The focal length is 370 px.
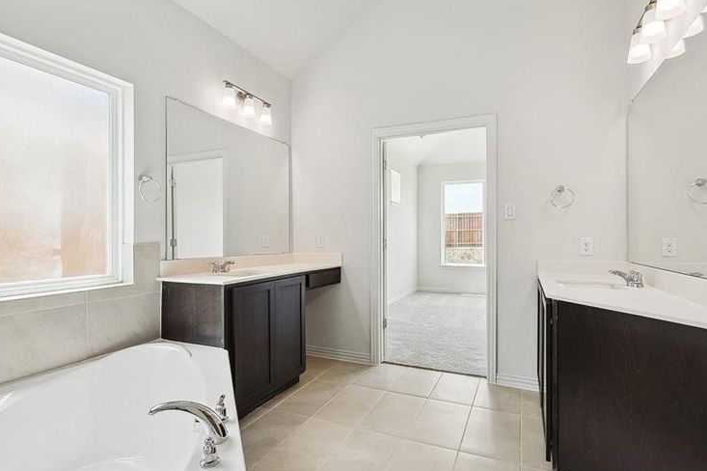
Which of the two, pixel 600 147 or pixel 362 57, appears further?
pixel 362 57

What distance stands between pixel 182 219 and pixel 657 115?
2.83 m

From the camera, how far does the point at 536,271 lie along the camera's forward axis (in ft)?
8.75

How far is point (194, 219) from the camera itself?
2.55m

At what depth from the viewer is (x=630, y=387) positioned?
1309 millimetres

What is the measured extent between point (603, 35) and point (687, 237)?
1.64 meters

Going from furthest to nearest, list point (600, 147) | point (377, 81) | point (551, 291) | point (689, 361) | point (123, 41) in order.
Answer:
point (377, 81)
point (600, 147)
point (123, 41)
point (551, 291)
point (689, 361)

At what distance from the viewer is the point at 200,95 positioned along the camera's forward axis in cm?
260

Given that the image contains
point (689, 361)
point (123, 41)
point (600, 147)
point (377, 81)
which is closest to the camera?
point (689, 361)

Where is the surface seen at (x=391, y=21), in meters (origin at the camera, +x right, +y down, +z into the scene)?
(0.32, -1.83, 3.18)

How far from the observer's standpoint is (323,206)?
3.41 meters

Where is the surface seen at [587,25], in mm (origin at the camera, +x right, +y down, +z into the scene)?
(1603, -1435, 2563)

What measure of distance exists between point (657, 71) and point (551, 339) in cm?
148

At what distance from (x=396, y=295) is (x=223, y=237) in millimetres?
4007

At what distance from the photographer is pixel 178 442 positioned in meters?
1.41

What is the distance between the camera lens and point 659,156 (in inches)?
76.2

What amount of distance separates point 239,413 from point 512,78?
9.68ft

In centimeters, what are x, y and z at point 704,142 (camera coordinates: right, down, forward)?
(138, -37, 147)

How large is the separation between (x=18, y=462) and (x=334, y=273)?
227 cm

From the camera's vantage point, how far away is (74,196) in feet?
6.37

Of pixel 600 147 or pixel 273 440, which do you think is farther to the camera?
pixel 600 147

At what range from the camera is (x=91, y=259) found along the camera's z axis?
2.01m
